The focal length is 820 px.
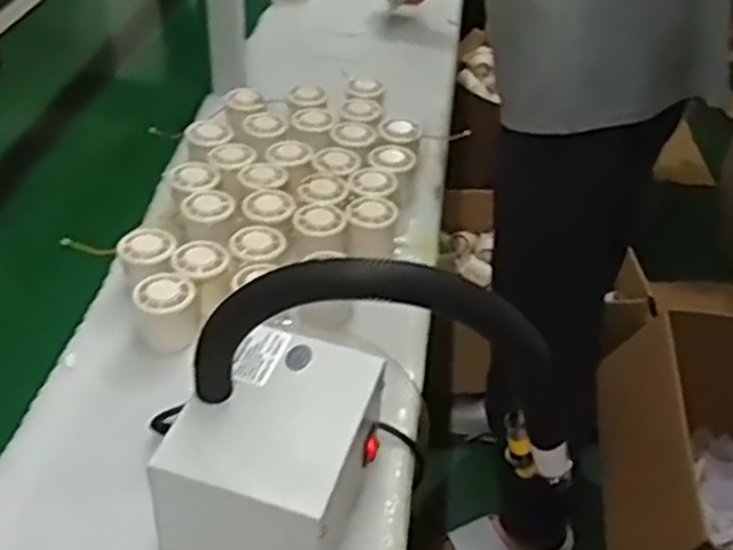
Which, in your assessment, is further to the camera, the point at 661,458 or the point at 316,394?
the point at 661,458

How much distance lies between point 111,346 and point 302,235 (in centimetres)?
22.3

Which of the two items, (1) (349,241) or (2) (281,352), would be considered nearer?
(2) (281,352)

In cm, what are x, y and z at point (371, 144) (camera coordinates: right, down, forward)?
(0.6, -16.1, 101.4)

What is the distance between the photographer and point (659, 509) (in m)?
1.25

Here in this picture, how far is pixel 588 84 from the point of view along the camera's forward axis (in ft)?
3.27

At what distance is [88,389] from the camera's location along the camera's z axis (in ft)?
2.46

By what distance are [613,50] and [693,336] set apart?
0.86 metres

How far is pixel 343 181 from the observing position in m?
0.94

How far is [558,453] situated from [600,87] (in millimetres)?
541

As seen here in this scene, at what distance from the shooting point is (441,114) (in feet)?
3.87

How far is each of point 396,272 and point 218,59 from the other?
735 millimetres

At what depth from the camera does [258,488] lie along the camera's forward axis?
1.809 ft

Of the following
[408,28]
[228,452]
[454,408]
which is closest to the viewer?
[228,452]

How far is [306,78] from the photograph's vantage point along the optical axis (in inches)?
48.85

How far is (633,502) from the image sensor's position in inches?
50.55

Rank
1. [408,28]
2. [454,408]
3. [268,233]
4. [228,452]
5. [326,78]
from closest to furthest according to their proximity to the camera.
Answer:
1. [228,452]
2. [268,233]
3. [326,78]
4. [408,28]
5. [454,408]

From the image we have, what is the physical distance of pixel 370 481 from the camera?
67.2cm

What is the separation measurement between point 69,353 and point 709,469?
4.291ft

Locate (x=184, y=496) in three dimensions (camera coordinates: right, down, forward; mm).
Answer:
(-125, 153, 563)

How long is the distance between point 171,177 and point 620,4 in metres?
0.55

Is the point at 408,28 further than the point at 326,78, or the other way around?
the point at 408,28

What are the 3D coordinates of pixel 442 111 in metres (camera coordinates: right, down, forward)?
(0.110, -0.235, 1.179)
